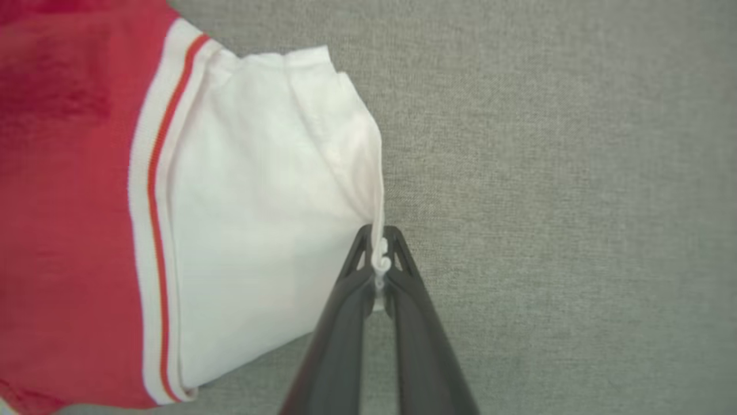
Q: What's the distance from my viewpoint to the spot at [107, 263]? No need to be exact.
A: Depth: 12 cm.
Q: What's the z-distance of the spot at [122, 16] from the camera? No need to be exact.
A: Somewhere near 12 cm.
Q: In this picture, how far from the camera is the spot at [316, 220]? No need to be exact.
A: I'd estimate 12 cm.
